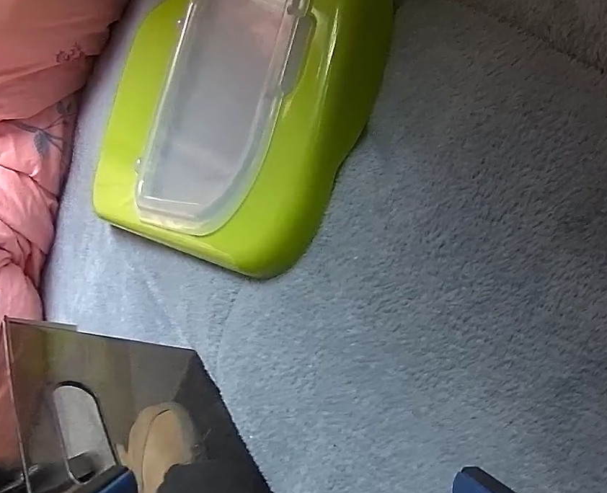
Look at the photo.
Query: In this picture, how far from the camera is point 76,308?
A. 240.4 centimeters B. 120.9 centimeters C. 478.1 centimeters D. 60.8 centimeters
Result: D
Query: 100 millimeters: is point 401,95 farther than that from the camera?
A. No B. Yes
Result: B
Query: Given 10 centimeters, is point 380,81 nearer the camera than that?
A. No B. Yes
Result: A
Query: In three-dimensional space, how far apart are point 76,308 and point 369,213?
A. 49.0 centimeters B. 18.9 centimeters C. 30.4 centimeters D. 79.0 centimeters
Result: A
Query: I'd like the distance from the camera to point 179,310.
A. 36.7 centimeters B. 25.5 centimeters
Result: A
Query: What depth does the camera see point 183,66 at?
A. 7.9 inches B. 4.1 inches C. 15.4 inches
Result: C
